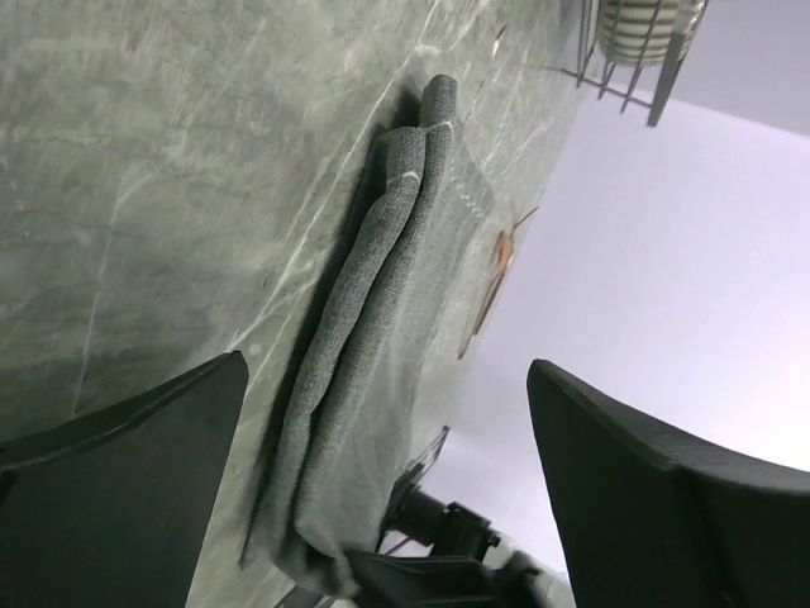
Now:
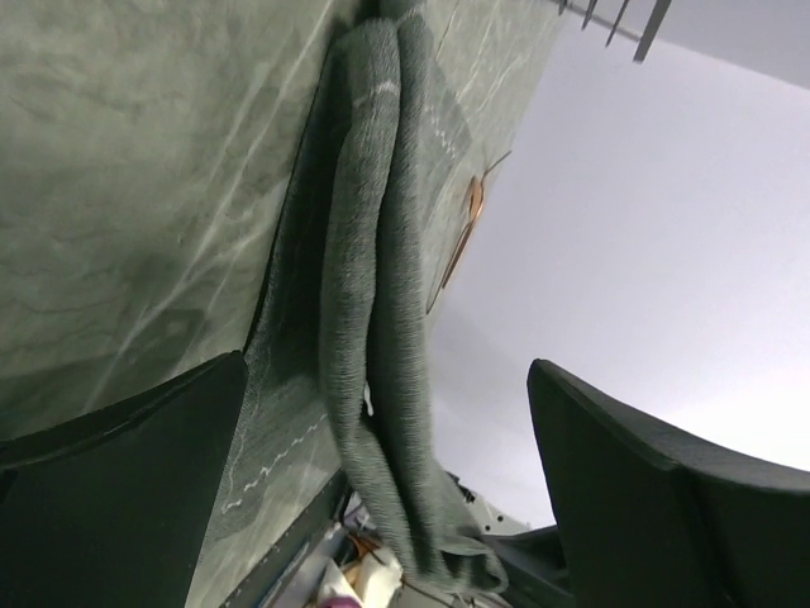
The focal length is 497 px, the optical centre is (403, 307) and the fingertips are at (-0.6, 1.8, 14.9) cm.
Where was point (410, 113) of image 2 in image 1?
[426, 196]
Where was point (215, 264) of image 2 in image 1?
[284, 302]
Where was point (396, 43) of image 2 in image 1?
[424, 144]
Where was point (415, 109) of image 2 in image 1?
[431, 193]
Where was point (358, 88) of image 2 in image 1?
[391, 171]
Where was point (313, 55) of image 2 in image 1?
[360, 147]
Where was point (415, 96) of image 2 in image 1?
[432, 184]
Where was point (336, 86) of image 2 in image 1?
[377, 168]
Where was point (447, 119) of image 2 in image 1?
[471, 185]
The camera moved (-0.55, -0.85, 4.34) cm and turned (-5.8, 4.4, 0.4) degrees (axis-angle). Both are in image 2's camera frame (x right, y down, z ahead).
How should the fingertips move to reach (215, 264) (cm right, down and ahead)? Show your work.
Match in image 1: (284, 302)
Lens distortion: small
Without the rotation = (284, 302) rotated by (5.8, -4.4, -0.4) degrees = (242, 252)
Parallax in x = 242 - 215 = 27 px
Pixels from centre = 242 - 403 = -161 px
Depth = (focal length * move right - pixels from centre * move ahead) / parallax = (497 * (-0.55) - (-161) * 4.34) / 27 = (-273.35 - (-698.74)) / 27 = 425.39 / 27 = 15.8 cm
Right of the camera = (x - centre x) * depth / focal length = (215 - 403) * 15.8 / 497 = -6.0 cm
Down from the camera = (y - centre y) * depth / focal length = (264 - 307) * 15.8 / 497 = -1.4 cm
Offset = (right, down, depth) - fingertips = (-6.0, -1.4, 15.8) - (-0.6, 1.8, 14.9) = (-5.4, -3.2, 0.9) cm
Would closing now pinch that exact spot? no
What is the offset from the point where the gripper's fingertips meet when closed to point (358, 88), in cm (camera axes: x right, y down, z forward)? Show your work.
Match in image 1: (391, 171)
Lens distortion: small
Without the rotation = (391, 171) rotated by (5.8, -4.4, -0.4) degrees = (350, 115)
Parallax in y = 115 - 88 = 27 px
Pixels from centre = 115 - 307 = -192 px
Depth = (focal length * move down - pixels from centre * move ahead) / parallax = (497 * (-0.85) - (-192) * 4.34) / 27 = (-422.45 - (-833.28)) / 27 = 410.83 / 27 = 15.2 cm
Right of the camera = (x - centre x) * depth / focal length = (358 - 403) * 15.2 / 497 = -1.4 cm
Down from the camera = (y - centre y) * depth / focal length = (88 - 307) * 15.2 / 497 = -6.7 cm
Offset = (right, down, depth) - fingertips = (-1.4, -6.7, 15.2) - (-0.6, 1.8, 14.9) = (-0.8, -8.5, 0.3) cm
Would closing now pinch that exact spot? no
